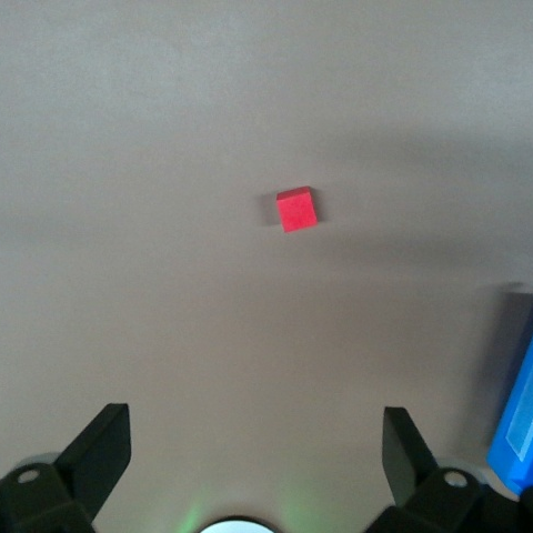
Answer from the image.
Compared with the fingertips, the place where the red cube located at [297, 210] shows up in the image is higher.
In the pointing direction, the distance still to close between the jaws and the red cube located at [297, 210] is 27.5 cm.
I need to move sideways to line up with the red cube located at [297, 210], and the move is 2.2 cm right.
